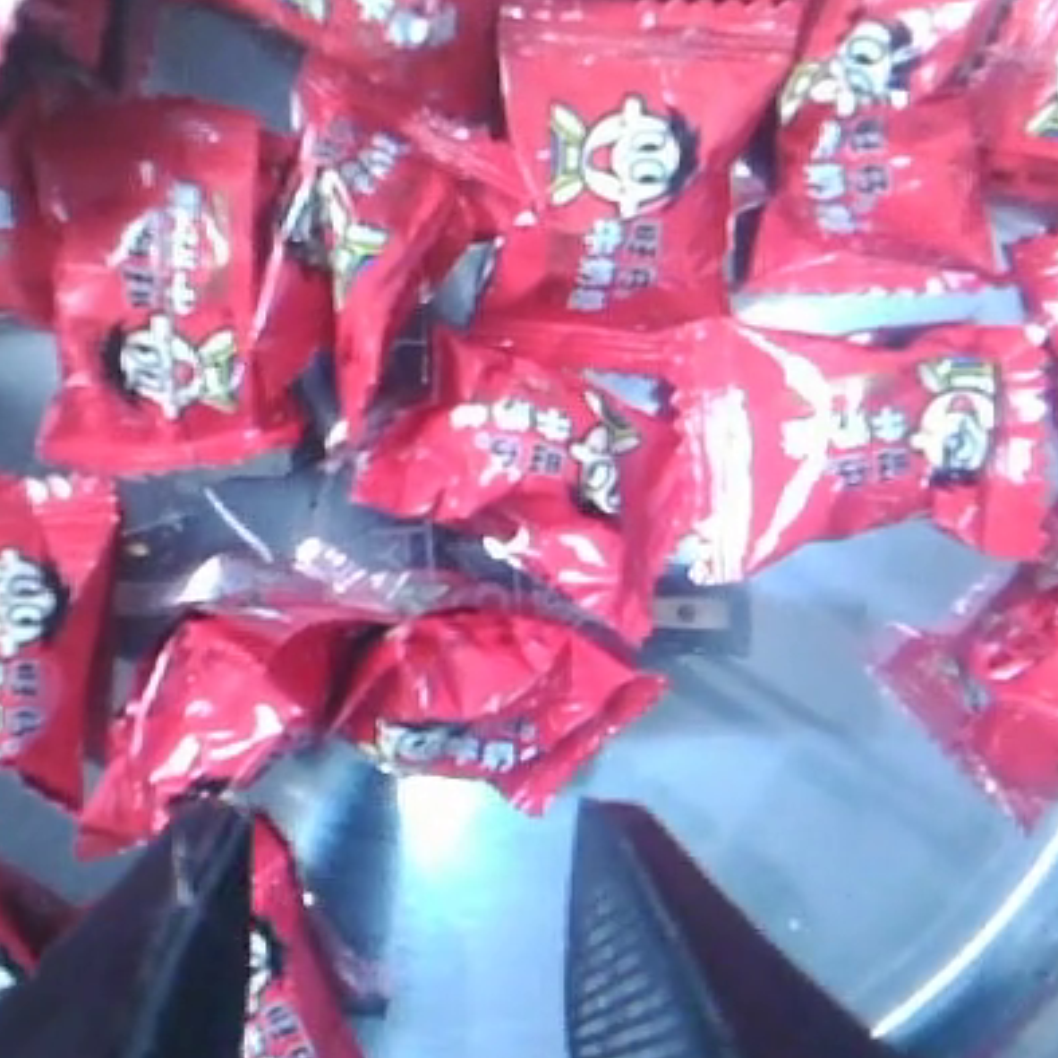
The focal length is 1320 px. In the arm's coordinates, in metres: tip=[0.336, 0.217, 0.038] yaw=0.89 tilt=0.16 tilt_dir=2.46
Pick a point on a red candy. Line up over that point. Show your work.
Red candy: pixel (508, 699)
Where the gripper would land: (412, 750)
Gap right in the image ≈ 0.011 m
Gap up in the image ≈ 0.007 m
Image right, in the arm's axes = (cos(yaw), sin(yaw)) = (cos(0.89), sin(0.89)) = (0.629, 0.777)
Image up, in the arm's axes = (-sin(yaw), cos(yaw)) = (-0.777, 0.629)
Move = gap right × image right + gap up × image up = 0.011 × (0.629, 0.777) + 0.007 × (-0.777, 0.629) = (0.001, 0.013) m
Target = tip + move = (0.336, 0.217) + (0.001, 0.013) = (0.337, 0.230) m
Distance to move = √(0.001² + 0.013²) = 0.013 m
Already lined up (within 0.02 m)? 0.013 < 0.02, so yes
